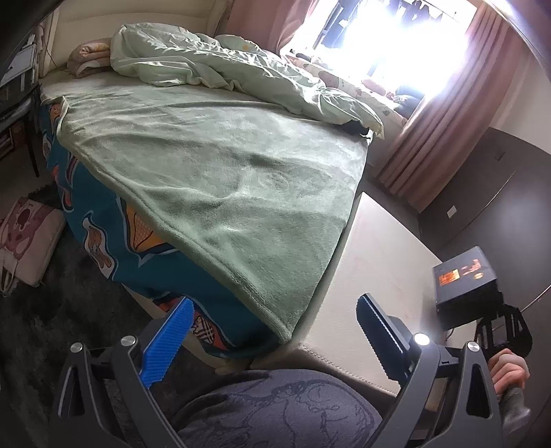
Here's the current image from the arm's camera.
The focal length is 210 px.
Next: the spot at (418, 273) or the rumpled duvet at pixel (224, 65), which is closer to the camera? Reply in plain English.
From the camera's viewpoint, the closer of the spot at (418, 273) and the rumpled duvet at pixel (224, 65) is the spot at (418, 273).
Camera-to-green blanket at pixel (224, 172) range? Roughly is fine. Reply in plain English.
In this image, the depth of the green blanket at pixel (224, 172) is roughly 290 millimetres.
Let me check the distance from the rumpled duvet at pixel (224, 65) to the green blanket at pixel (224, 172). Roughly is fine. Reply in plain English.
The straight-line distance between the rumpled duvet at pixel (224, 65) and the green blanket at pixel (224, 172) is 605 millimetres.
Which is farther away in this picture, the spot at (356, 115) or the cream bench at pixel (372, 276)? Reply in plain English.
Of the spot at (356, 115) and the cream bench at pixel (372, 276), the camera is farther from the spot at (356, 115).
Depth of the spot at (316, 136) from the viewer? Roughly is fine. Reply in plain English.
The depth at the spot at (316, 136) is 542 millimetres.
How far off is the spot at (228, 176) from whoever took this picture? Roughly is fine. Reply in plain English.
The camera is separated from the spot at (228, 176) by 289 millimetres.
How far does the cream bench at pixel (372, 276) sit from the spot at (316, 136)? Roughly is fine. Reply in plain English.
The Euclidean distance from the spot at (316, 136) to the cream bench at pixel (372, 276) measures 433 millimetres.
